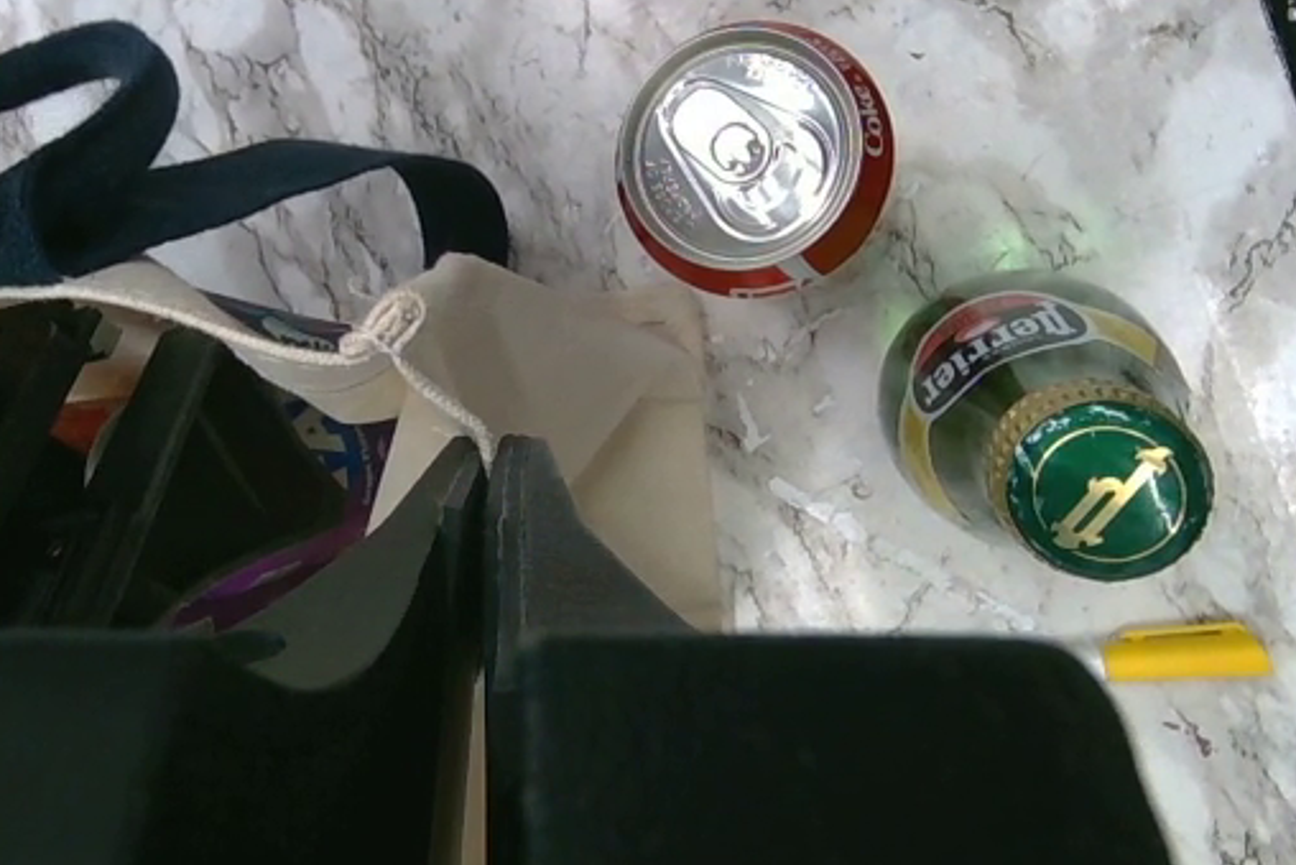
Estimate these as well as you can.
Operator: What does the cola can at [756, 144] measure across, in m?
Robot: The cola can at [756, 144]: about 0.061 m.
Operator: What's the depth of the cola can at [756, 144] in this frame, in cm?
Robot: The cola can at [756, 144] sits about 22.1 cm away.
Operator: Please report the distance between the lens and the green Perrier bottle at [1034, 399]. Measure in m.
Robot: Roughly 0.147 m.
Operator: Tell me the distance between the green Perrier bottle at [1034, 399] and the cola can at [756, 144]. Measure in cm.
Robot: About 9.4 cm apart.
